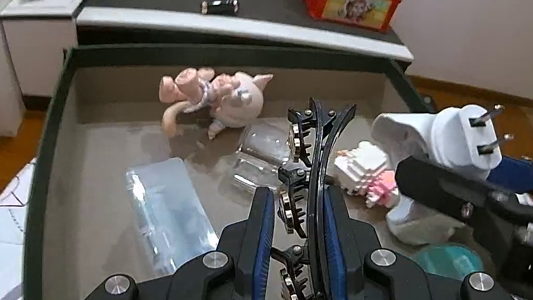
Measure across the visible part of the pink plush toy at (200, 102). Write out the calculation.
Actual size ≈ 7.2 cm
Opposite edges: (160, 100), (262, 107)
Size in pixels = √((262 - 160)² + (107 - 100)²) = 102 px
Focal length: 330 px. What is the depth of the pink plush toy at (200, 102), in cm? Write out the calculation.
Distance = focal length · actual size / size in pixels = 330 · 7.2 / 102 = 23.3 cm
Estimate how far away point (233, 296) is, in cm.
6.8
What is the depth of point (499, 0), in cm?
146.6
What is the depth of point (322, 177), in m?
0.118
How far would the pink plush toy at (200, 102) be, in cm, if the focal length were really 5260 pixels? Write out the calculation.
Distance = focal length · actual size / size in pixels = 5260 · 7.2 / 102 = 371.3 cm
